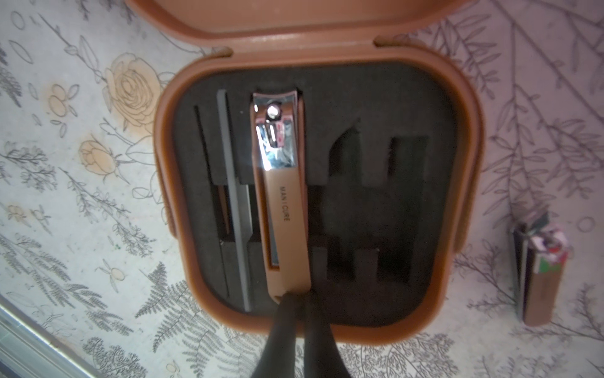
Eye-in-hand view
Input: Viewing this photo the right way up, on which side of the black foam insert at (x=380, y=131) does the thin grey strip at (x=237, y=191) appear: right or left?
a) right
b) left
Output: b
Input: Which direction, left or right as seen in the image, should the black foam insert at (x=380, y=131) be nudged to get it farther from the thin grey strip at (x=237, y=191)?
a) left
b) right
Output: b
